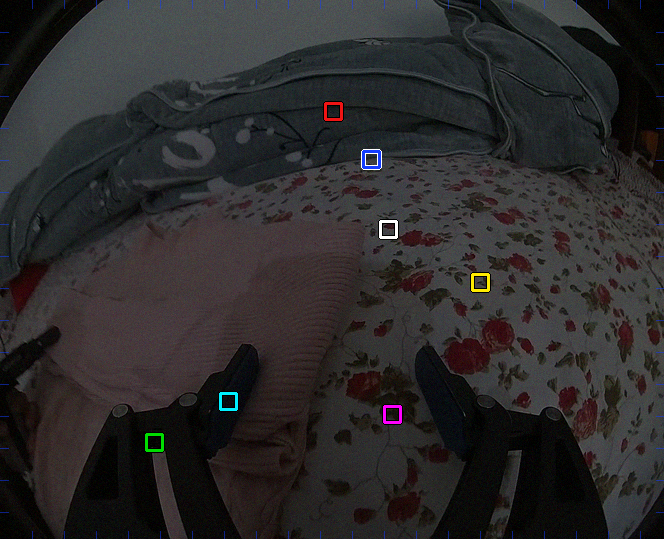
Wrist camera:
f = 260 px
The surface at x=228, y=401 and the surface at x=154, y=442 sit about 3.1 cm from each other.
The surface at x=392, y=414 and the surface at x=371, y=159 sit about 30.4 cm from each other.
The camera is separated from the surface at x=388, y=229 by 20.3 cm.
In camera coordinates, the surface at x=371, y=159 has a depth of 30.8 cm.
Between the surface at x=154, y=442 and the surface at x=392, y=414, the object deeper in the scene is the surface at x=392, y=414.
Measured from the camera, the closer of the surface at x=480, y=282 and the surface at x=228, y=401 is the surface at x=228, y=401.
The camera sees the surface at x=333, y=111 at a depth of 27.7 cm.
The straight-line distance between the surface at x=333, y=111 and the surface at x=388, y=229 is 19.9 cm.
